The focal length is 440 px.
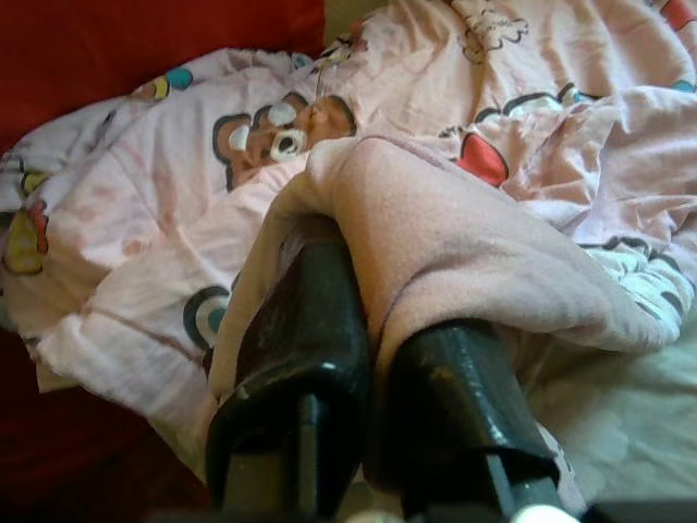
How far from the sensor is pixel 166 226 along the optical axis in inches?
18.13

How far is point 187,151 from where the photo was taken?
0.51m

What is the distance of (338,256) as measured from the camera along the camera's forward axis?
0.07 meters

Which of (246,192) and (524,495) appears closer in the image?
(524,495)

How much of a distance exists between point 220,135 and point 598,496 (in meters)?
0.52

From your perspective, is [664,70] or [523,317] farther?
[664,70]

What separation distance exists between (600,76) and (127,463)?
1014 mm

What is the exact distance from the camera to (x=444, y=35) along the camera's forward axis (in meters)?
0.66

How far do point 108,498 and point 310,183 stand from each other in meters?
0.95

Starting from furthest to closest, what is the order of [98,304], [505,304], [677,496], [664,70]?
1. [664,70]
2. [98,304]
3. [677,496]
4. [505,304]

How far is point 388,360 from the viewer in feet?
0.19

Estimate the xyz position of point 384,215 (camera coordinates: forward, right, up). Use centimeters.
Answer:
(6.5, 0.6, 0.6)

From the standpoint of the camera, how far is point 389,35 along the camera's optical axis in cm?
69.3

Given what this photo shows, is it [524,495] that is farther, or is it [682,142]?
[682,142]

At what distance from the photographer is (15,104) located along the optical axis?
1.622ft

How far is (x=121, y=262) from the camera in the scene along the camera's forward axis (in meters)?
0.41

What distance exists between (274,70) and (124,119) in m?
0.27

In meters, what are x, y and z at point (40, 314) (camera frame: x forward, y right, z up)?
(0.429, -0.303, -0.058)

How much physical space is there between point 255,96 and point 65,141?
9.76 inches

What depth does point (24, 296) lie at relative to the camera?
0.44 m

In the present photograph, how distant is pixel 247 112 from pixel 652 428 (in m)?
0.56

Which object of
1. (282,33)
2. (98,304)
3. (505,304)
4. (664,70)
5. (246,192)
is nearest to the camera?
(505,304)

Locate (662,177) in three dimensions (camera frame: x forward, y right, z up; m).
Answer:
(0.436, 0.325, 0.081)
